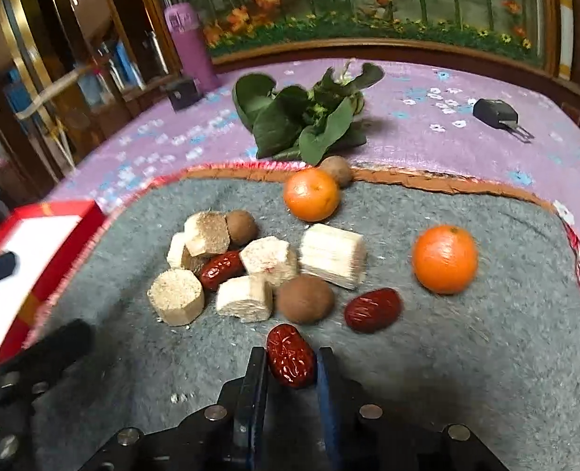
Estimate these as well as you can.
Locate a small black box with one point.
[184, 92]

Locate a red date and estimate the distance from the camera (inches).
[291, 361], 4.1 inches

Tell me the distance from the viewpoint to the spot at pixel [288, 223]. Use inches. Tell me briefly.
Around 7.6 inches.

Where in the image do you see a grey mat, and how far from the camera (in inches)?
[494, 372], 3.9 inches

